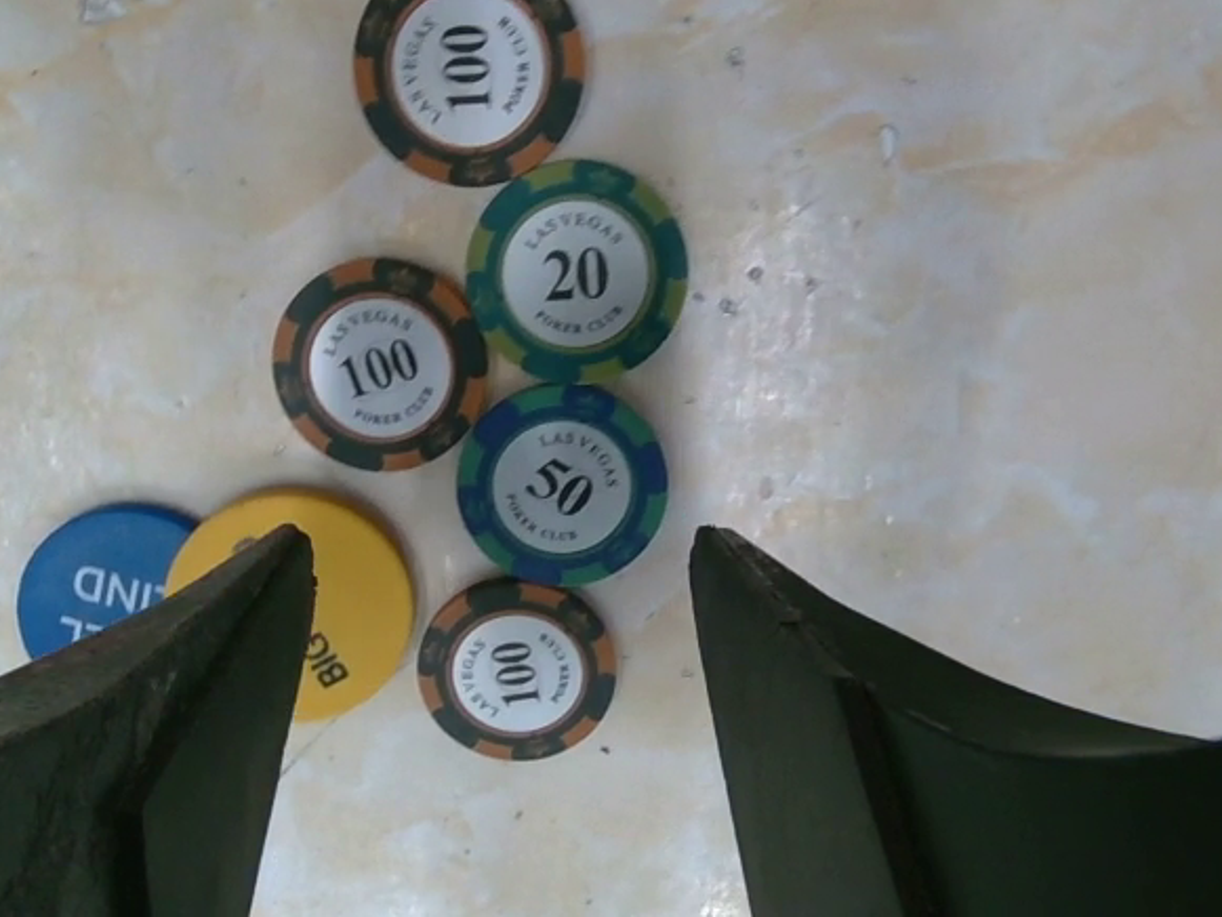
- Tell me if the green-and-blue chip near (577, 245) would slide into a 2 cm opening without touching the sides.
= no
- Quick check: how far is the blue disc near (99, 564) from the yellow disc near (360, 638) (centimetres)? Leave out the unit.
= 5.3
